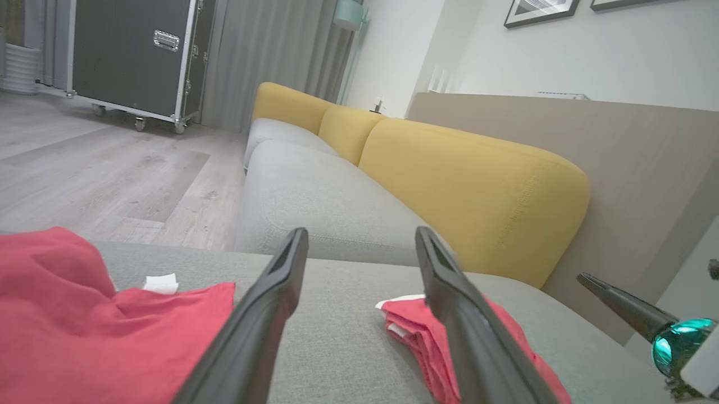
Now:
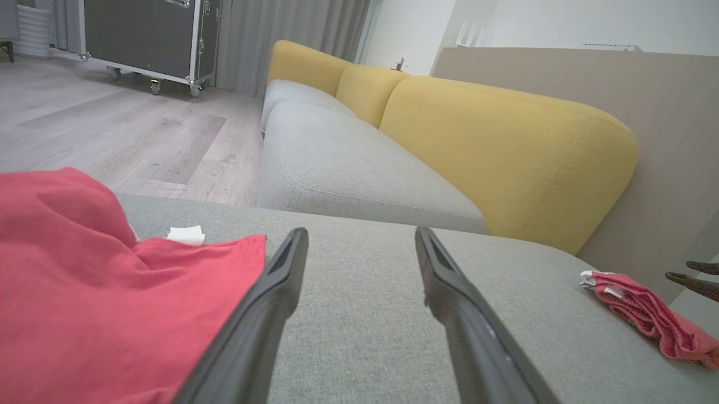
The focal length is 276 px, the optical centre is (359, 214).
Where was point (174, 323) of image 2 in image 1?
[146, 368]
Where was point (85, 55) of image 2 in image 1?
[71, 93]
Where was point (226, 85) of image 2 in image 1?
[211, 122]
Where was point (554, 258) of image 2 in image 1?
[514, 292]
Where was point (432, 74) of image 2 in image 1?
[407, 116]
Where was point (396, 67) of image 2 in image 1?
[375, 109]
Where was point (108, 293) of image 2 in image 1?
[88, 341]
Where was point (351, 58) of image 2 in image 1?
[334, 98]
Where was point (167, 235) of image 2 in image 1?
[144, 285]
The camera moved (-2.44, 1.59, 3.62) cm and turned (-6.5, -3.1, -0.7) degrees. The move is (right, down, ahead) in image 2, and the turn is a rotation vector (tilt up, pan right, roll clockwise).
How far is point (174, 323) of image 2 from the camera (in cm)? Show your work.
Same point in image 1: (146, 368)
Lens distortion: too large to triangulate
Depth by eye ≈ 15.5 cm
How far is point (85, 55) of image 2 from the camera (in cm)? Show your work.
Same point in image 1: (71, 93)
Lens distortion: too large to triangulate
Depth by eye ≈ 173.2 cm
